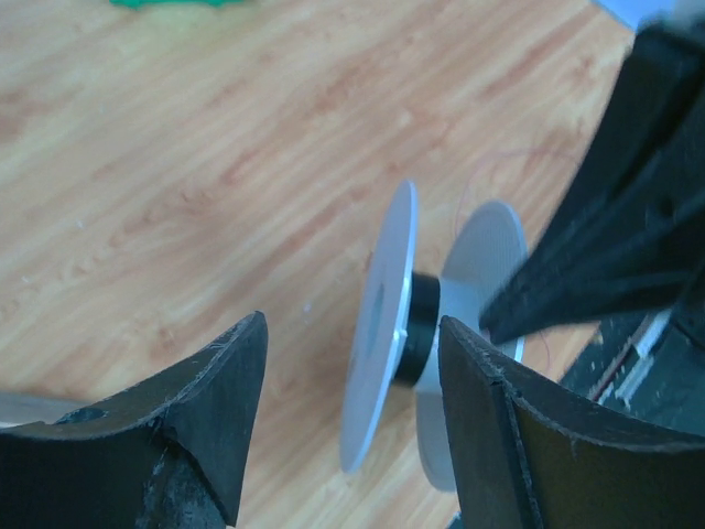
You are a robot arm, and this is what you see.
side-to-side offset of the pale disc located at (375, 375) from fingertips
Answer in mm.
11 mm to the right.
